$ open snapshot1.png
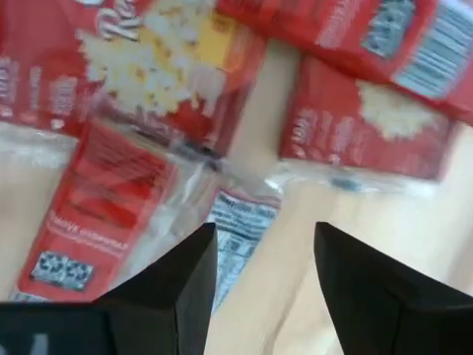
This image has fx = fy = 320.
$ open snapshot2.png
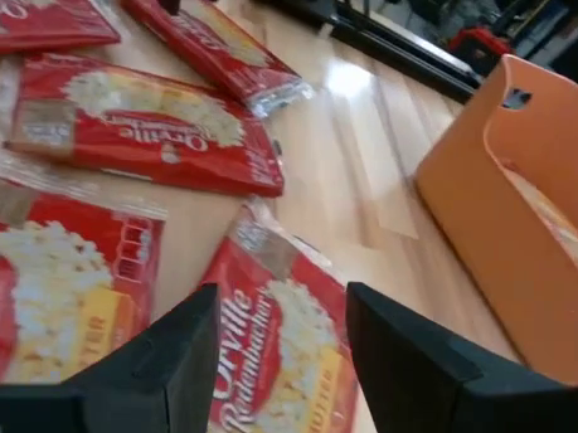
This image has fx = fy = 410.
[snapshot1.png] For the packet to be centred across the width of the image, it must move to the left.
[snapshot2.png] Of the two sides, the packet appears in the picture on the left.
